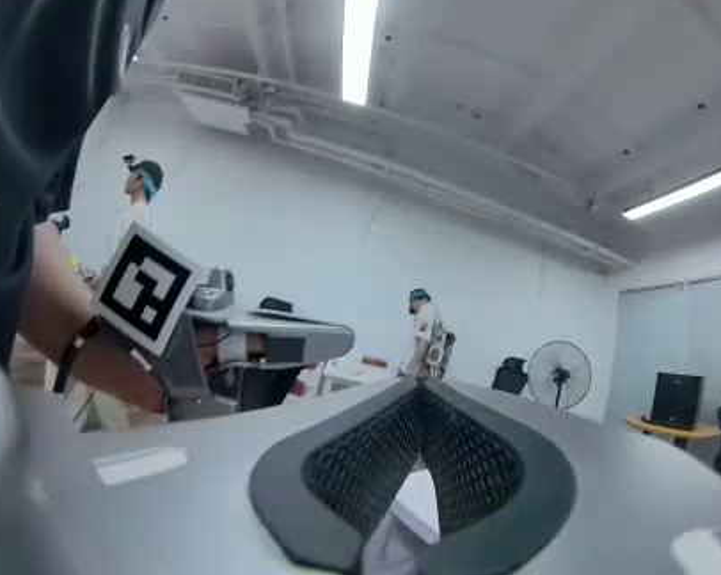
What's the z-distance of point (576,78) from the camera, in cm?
162.2 cm
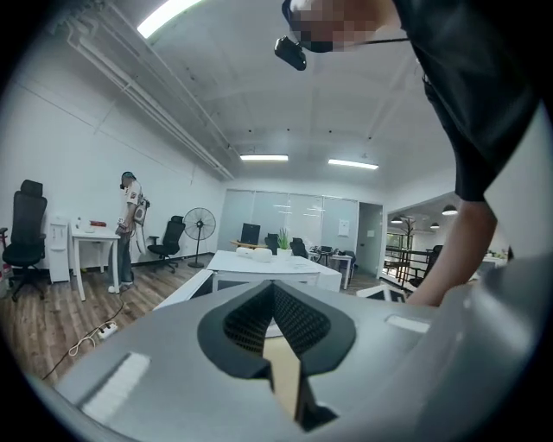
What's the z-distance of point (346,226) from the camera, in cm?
392.2 cm
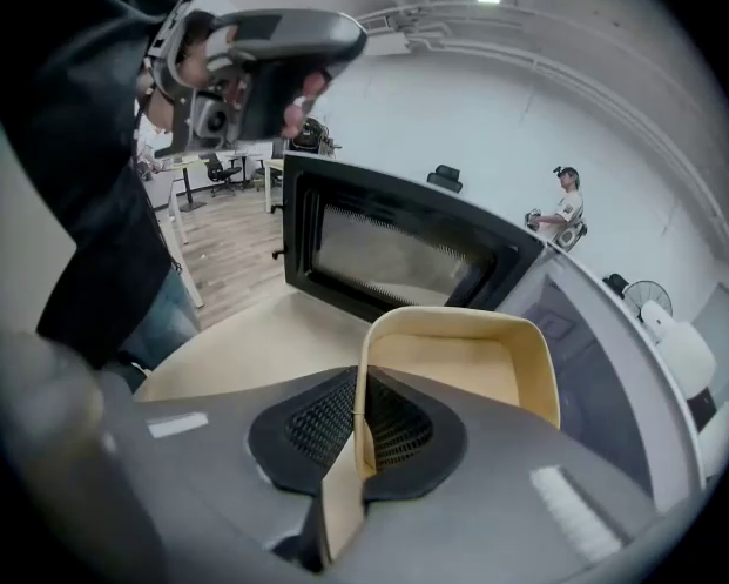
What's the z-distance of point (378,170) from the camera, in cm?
16.6 cm
